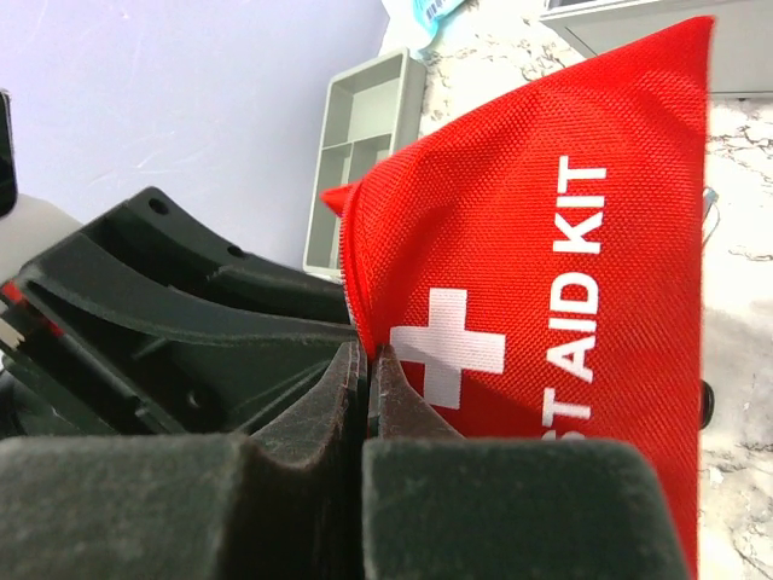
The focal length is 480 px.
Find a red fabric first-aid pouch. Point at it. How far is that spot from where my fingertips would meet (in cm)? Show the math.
Where the fingertips would meet: at (371, 355), depth ≈ 14.9 cm
Red fabric first-aid pouch: at (522, 248), depth ≈ 13.7 cm
Forward = object depth − fingertip depth = 13.7 − 14.9 = -1.2 cm
Right of the fingertips ≈ 4.4 cm
Down from the fingertips ≈ -3.3 cm
Distance = √(forward² + right² + down²) = √((-1.2)² + 4.4² + (-3.3)²) = 5.6 cm
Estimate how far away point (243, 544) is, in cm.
3.5
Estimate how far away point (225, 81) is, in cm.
52.0
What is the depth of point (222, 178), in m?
0.56
